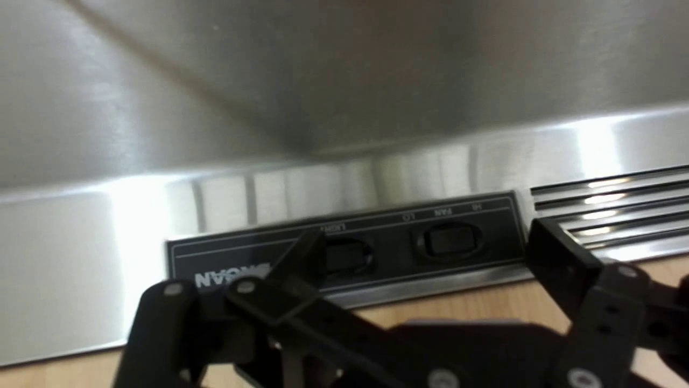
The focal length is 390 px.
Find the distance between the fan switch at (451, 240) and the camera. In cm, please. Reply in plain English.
The depth is 16.2 cm.
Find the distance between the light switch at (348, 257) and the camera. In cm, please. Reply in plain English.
The depth is 16.1 cm.
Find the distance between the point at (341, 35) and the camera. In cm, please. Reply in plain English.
The depth is 11.6 cm.
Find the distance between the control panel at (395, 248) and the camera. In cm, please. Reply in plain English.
The depth is 16.3 cm.
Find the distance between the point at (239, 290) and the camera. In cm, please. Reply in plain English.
The depth is 11.3 cm.
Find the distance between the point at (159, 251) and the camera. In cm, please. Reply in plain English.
The depth is 15.9 cm.
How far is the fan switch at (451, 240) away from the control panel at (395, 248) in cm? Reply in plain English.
I'd say 2.3 cm.
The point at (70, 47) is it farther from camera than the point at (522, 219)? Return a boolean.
false
